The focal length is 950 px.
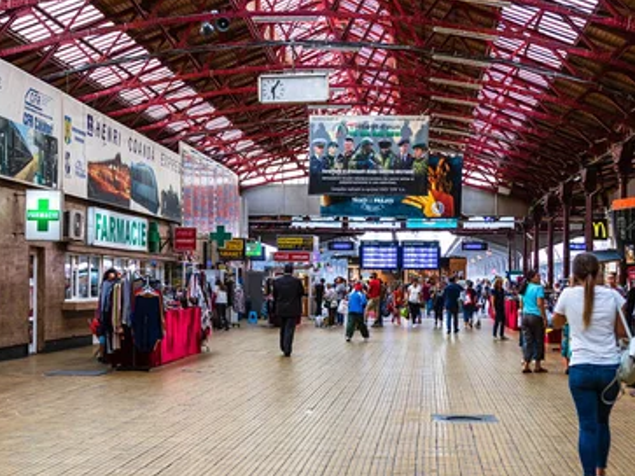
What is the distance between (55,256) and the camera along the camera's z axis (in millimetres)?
20510

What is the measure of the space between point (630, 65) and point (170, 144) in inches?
683

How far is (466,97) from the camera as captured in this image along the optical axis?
2925cm

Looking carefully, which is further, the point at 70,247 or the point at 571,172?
the point at 571,172

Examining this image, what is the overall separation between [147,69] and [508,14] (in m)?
9.31

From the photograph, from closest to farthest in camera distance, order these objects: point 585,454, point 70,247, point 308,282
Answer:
1. point 585,454
2. point 70,247
3. point 308,282

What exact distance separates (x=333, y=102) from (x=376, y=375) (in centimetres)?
1852

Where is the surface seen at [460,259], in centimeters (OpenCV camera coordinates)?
(867, 132, 5709)

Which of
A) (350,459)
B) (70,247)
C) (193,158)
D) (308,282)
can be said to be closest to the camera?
(350,459)

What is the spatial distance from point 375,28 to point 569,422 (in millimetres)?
18711

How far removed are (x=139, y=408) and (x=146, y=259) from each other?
1705 cm

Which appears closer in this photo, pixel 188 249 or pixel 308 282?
pixel 188 249

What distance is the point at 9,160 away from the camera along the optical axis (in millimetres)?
17659

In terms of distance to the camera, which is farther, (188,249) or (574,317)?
(188,249)

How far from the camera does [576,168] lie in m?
32.3

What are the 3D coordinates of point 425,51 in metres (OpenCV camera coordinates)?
(2.42, -4.15, 21.23)

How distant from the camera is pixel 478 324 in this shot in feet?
103

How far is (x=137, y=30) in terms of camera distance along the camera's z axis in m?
22.2

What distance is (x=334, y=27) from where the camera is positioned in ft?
86.7

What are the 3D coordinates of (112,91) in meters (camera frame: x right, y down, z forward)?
(-5.05, -3.61, 23.97)

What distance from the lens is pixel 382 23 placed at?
24.1 m

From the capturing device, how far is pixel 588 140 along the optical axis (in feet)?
89.1

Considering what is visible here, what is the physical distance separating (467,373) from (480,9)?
9.51 metres
